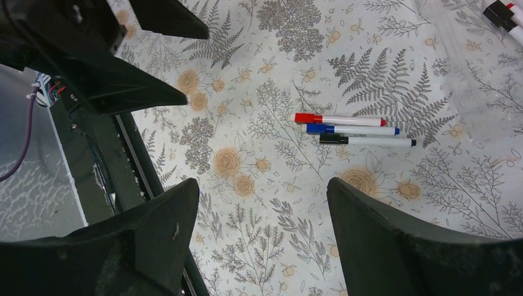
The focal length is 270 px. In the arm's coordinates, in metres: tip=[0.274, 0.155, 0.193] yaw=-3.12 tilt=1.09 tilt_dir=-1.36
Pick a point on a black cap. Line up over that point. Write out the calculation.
Black cap: at (333, 139)
Where the gripper would land: (317, 193)
Gap right in the picture ≈ 0.024 m
Gap up in the picture ≈ 0.062 m
Picture right, in the arm's axes = (cos(yaw), sin(yaw)) = (cos(-3.12), sin(-3.12)) = (-1.000, -0.022)
Picture up, in the arm's axes = (-sin(yaw), cos(yaw)) = (0.022, -1.000)
Move = gap right * picture right + gap up * picture up = 0.024 * (-1.000, -0.022) + 0.062 * (0.022, -1.000) = (-0.023, -0.063) m
Goal = tip + move = (0.274, 0.155) + (-0.023, -0.063) = (0.251, 0.092) m
Length of the move = sqrt((-0.023)^2 + (-0.063)^2) = 0.067 m
Lined up before moving (within 0.02 m)? 0.067 >= 0.02, so no
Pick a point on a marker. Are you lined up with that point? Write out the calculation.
Marker: at (300, 118)
Where the gripper would land: (317, 193)
Gap right in the picture ≈ -0.014 m
Gap up in the picture ≈ 0.090 m
Picture right, in the arm's axes = (cos(yaw), sin(yaw)) = (cos(-3.12), sin(-3.12)) = (-1.000, -0.022)
Picture up, in the arm's axes = (-sin(yaw), cos(yaw)) = (0.022, -1.000)
Move = gap right * picture right + gap up * picture up = -0.014 * (-1.000, -0.022) + 0.090 * (0.022, -1.000) = (0.016, -0.090) m
Goal = tip + move = (0.274, 0.155) + (0.016, -0.090) = (0.290, 0.065) m
Length of the move = sqrt(0.016^2 + (-0.090)^2) = 0.091 m
Lined up (within 0.02 m)? 0.091 >= 0.02, so no
